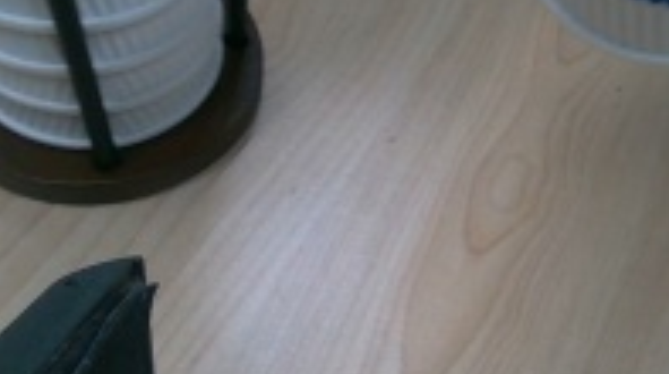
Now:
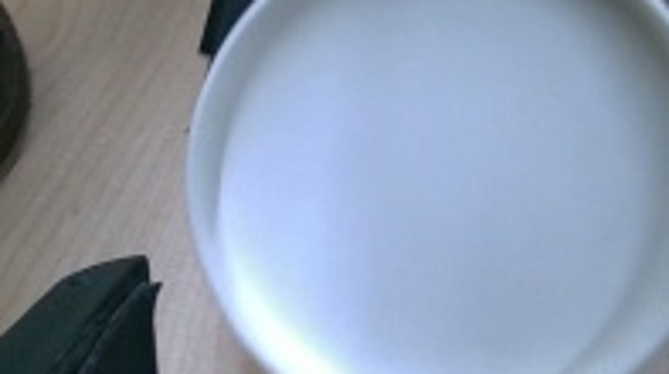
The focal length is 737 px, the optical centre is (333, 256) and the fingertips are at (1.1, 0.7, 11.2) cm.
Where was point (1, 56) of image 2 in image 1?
[246, 54]
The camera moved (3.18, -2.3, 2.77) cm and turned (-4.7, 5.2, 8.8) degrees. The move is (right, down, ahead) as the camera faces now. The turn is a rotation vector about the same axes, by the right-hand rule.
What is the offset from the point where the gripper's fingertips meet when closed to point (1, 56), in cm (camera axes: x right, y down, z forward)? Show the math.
In image 1: (246, 54)
Lens distortion: small
Corrected for the turn = (246, 54) rotated by (4.7, -5.2, -8.8) degrees = (138, 5)
Parallax in x = 138 − 1 = 137 px
Pixels from centre = 138 − 333 = -195 px
Depth = (focal length × move right − pixels from centre × move ahead) / parallax = (737 × 3.18 − (-195) × 2.77) / 137 = (2343.66 − (-540.15)) / 137 = 2883.81 / 137 = 21.0 cm
Right of the camera = (x − centre x) × depth / focal length = (1 − 333) × 21.0 / 737 = -9.5 cm
Down from the camera = (y − centre y) × depth / focal length = (56 − 256) × 21.0 / 737 = -5.7 cm
Offset = (right, down, depth) − fingertips = (-9.5, -5.7, 21.0) − (1.1, 0.7, 11.2) = (-10.6, -6.4, 9.8) cm
If I closed now, would that point be between the fingertips? no
